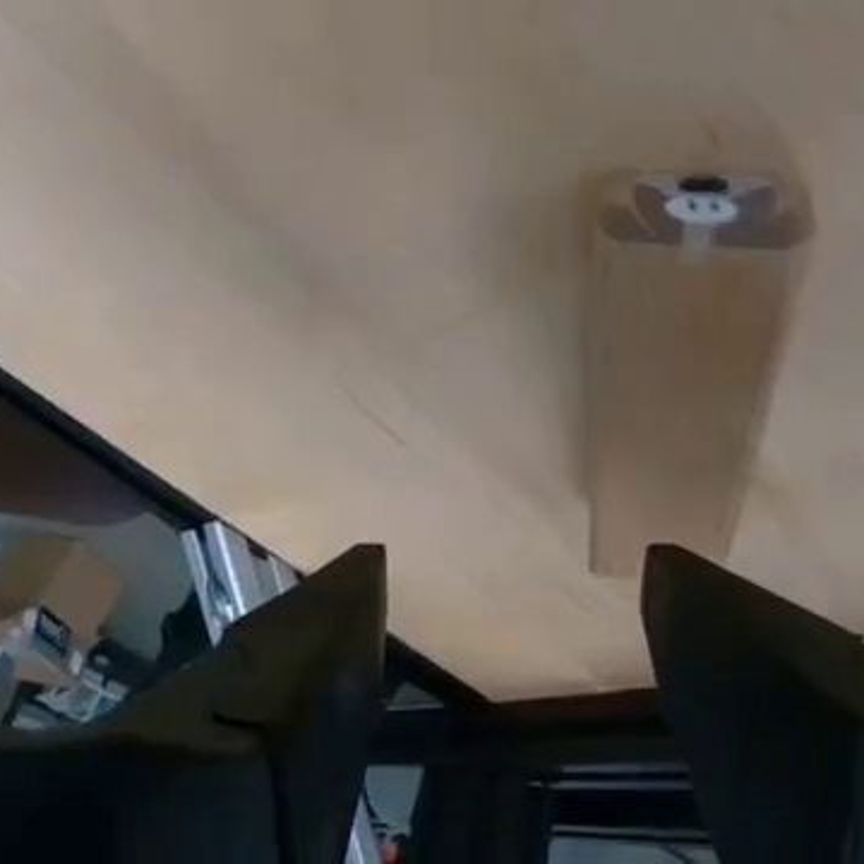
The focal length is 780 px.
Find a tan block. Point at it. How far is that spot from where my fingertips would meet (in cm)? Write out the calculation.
Where the fingertips would meet: at (523, 568), depth ≈ 10.9 cm
Tan block: at (685, 361), depth ≈ 10.8 cm
Ahead = object depth − fingertip depth = 10.8 − 10.9 = -0.1 cm
Right of the fingertips ≈ 2.2 cm
Down from the fingertips ≈ -2.9 cm
Straight-line distance = √(ahead² + right² + down²) = √((-0.1)² + 2.2² + (-2.9)²) = 3.6 cm
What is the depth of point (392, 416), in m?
0.15
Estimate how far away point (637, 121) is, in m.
0.09
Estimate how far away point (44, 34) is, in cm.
10.3
